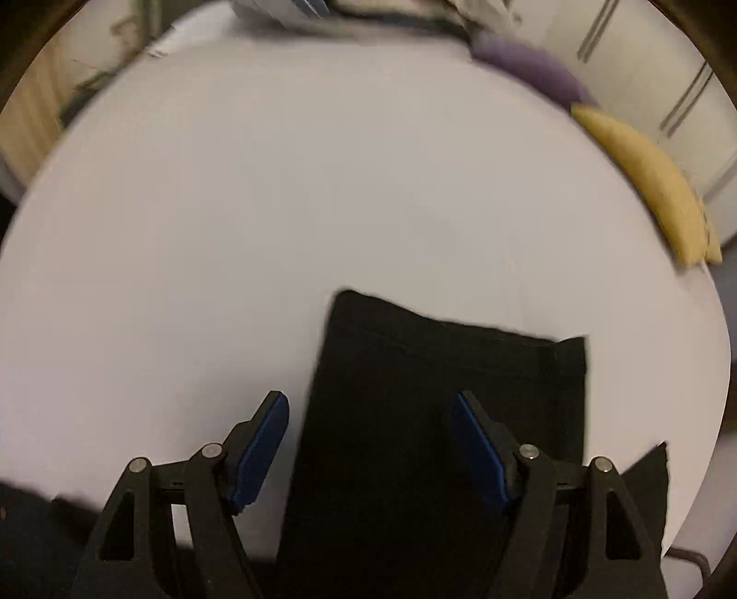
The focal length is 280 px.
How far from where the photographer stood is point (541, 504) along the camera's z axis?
56 millimetres

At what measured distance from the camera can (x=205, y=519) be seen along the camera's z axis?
4.9cm

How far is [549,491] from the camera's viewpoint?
5.9 centimetres
